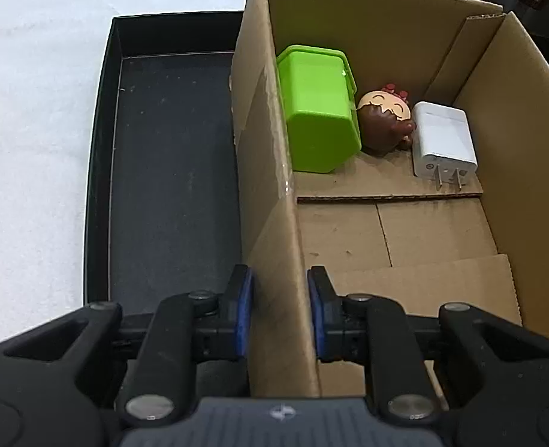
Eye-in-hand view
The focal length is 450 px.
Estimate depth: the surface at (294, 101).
It's 8.4 in away.
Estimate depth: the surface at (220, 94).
It's 11.3 in away.
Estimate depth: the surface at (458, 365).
It's 3.1 in away.
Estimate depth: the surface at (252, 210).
It's 6.9 in away.
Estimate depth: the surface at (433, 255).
It's 9.4 in away.
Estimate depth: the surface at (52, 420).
It's 2.2 in away.
